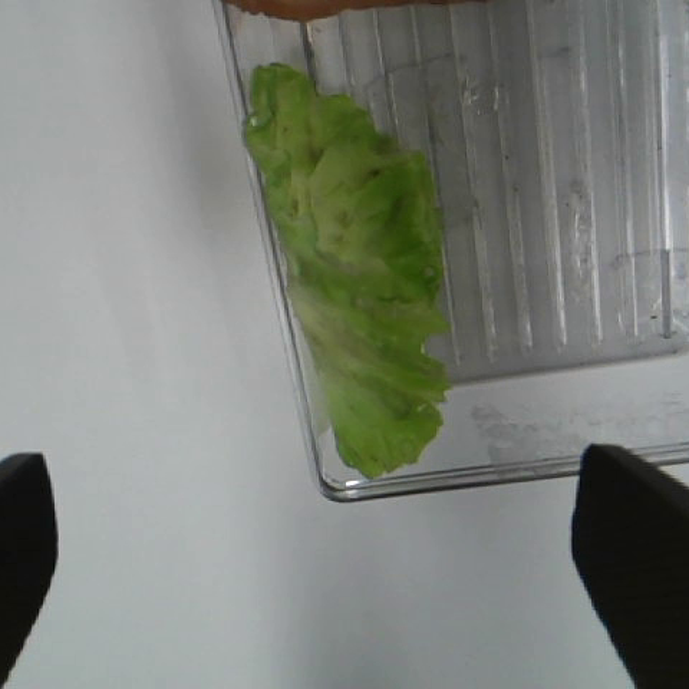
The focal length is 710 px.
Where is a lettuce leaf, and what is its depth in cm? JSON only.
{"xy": [349, 197], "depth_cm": 20.7}
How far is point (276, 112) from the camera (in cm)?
18.1
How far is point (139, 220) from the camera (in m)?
0.230
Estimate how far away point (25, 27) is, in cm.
21.2
